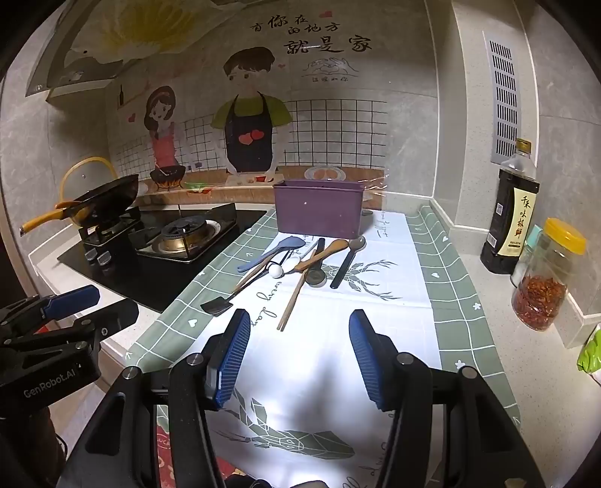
Q1. Could you check which is nearer to the camera, the point at (394,182) or the point at (115,362)?
A1. The point at (115,362)

Q2. Please give distance of the point at (144,362) from the point at (161,379). Report lengths in centimetres.
A2. 22.5 cm

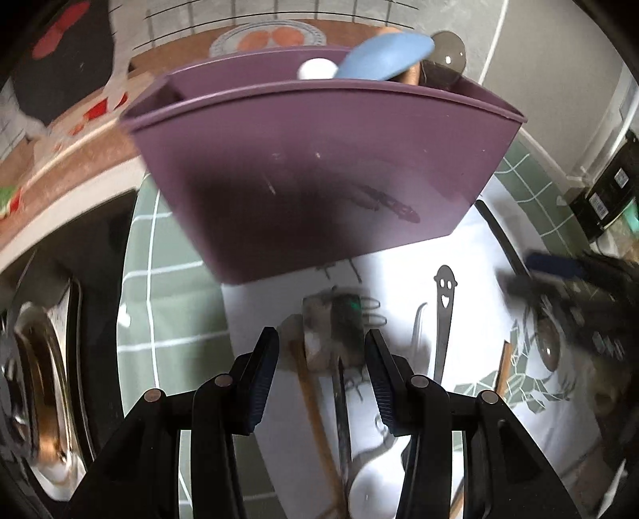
Q3. Could you check which is nearer to the camera, the point at (213,175) or the point at (467,154)?
A3. The point at (213,175)

Q4. Please give distance of the point at (217,269) from the point at (288,78). Report lengths in centimetres.
A4. 11.6 cm

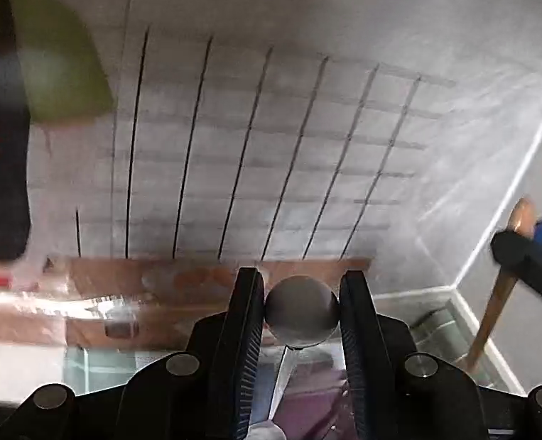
Q5. Could you check which is nearer to the camera, the point at (173,90) or the point at (229,152)?
A5. The point at (173,90)

Q6. Please give distance of the point at (244,166) from the point at (539,288). Report lengths in centimetres.
A6. 23.0 cm

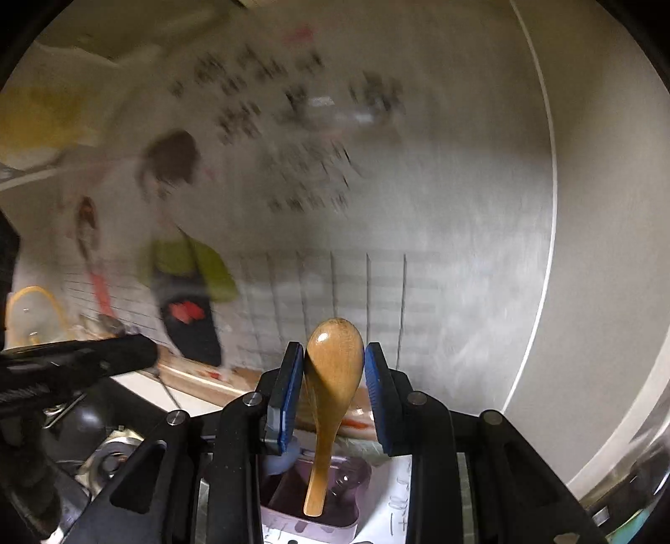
Q7. Could you check which is nearer to the camera, the point at (157,414) or the point at (243,151)?
A7. The point at (243,151)

Q8. Please give distance of the point at (243,151) from the point at (378,74). Report lengths in centimetres.
A8. 18.5 cm

